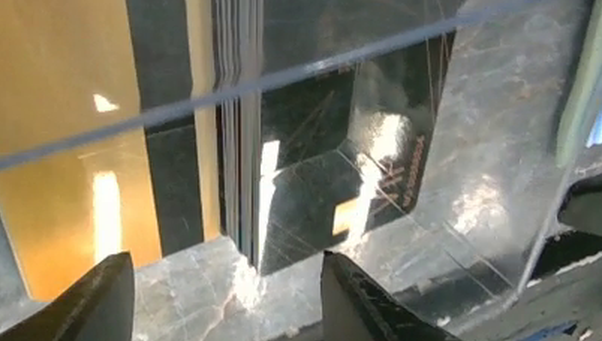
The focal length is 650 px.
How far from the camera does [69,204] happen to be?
0.502 feet

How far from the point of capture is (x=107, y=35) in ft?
0.42

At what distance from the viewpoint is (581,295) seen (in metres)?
0.41

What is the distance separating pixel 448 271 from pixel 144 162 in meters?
0.18

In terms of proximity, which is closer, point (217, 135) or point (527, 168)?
point (217, 135)

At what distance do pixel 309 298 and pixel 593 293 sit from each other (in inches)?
9.85

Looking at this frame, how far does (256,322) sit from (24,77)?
13.9 cm

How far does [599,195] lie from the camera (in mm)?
168

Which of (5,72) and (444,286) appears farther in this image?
(444,286)

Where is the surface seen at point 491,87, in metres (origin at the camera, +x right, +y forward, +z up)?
(0.064, 0.227, 0.028)

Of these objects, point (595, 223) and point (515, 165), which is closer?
point (595, 223)

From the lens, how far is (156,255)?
0.594 feet

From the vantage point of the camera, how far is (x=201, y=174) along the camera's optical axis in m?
0.17

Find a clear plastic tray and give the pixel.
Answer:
(488, 18)

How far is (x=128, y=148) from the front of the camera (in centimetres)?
15.3

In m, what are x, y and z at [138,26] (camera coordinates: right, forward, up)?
(-0.033, 0.131, 0.030)

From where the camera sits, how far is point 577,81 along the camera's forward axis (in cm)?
24.8
